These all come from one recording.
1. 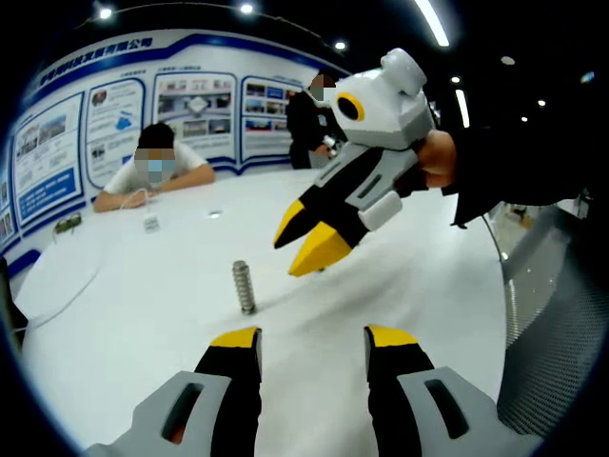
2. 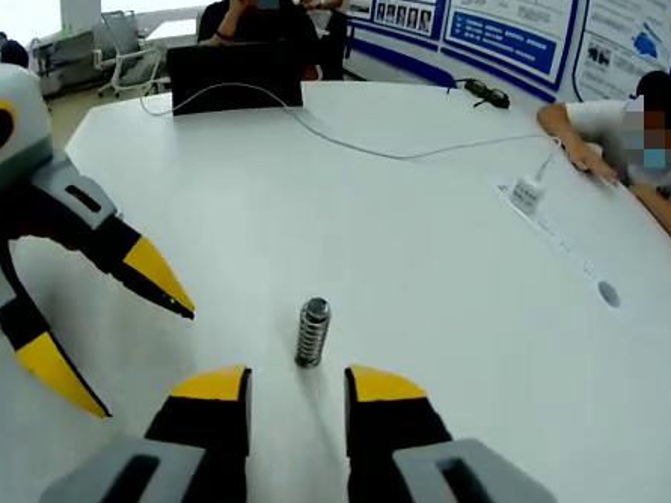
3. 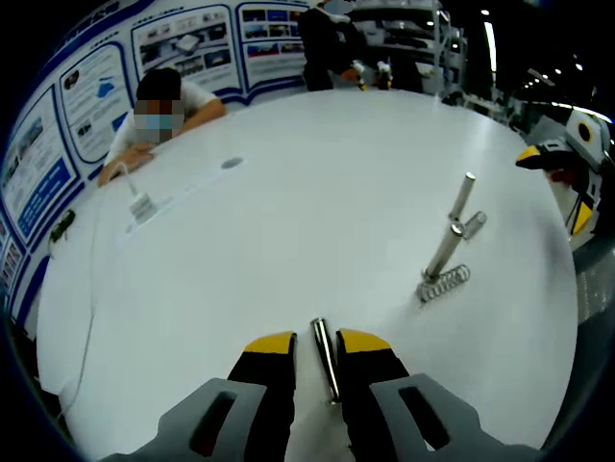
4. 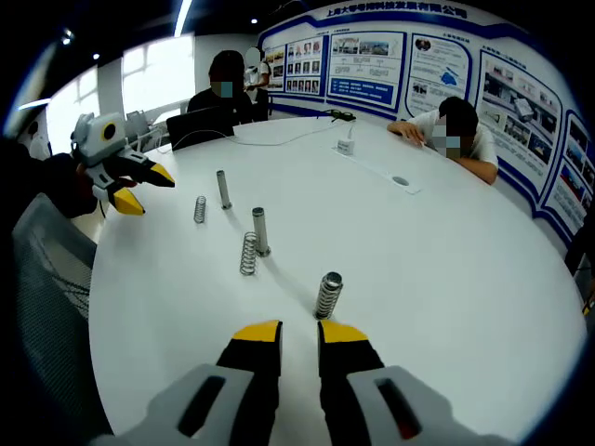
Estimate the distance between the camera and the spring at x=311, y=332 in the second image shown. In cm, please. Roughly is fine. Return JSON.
{"value_cm": 16}

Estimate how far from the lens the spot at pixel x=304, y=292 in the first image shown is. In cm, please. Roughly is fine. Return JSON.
{"value_cm": 22}

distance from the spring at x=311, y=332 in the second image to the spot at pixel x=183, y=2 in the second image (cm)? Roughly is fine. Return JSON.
{"value_cm": 456}

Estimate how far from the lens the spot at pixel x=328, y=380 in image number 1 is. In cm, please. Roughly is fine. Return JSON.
{"value_cm": 12}

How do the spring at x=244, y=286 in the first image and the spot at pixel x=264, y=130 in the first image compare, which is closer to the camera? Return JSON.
{"value": "spring at x=244, y=286 in the first image"}

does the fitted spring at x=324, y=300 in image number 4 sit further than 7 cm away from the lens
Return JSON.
{"value": true}

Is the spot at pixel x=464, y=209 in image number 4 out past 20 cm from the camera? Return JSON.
{"value": true}

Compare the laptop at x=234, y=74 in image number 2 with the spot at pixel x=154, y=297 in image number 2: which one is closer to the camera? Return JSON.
{"value": "spot at pixel x=154, y=297 in image number 2"}

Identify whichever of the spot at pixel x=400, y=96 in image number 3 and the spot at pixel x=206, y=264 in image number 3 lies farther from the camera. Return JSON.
{"value": "spot at pixel x=400, y=96 in image number 3"}

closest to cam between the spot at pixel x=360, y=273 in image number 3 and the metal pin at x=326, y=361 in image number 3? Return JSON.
{"value": "metal pin at x=326, y=361 in image number 3"}

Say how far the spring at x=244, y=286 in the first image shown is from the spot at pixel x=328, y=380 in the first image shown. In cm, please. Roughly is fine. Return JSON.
{"value_cm": 11}

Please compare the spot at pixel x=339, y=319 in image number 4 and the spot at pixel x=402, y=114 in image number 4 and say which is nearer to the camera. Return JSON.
{"value": "spot at pixel x=339, y=319 in image number 4"}

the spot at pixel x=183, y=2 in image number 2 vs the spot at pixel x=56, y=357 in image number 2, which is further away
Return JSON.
{"value": "spot at pixel x=183, y=2 in image number 2"}

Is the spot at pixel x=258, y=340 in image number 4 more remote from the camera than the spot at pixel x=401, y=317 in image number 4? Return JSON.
{"value": false}

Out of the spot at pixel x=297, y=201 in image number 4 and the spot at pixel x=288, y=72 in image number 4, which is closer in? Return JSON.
{"value": "spot at pixel x=297, y=201 in image number 4"}

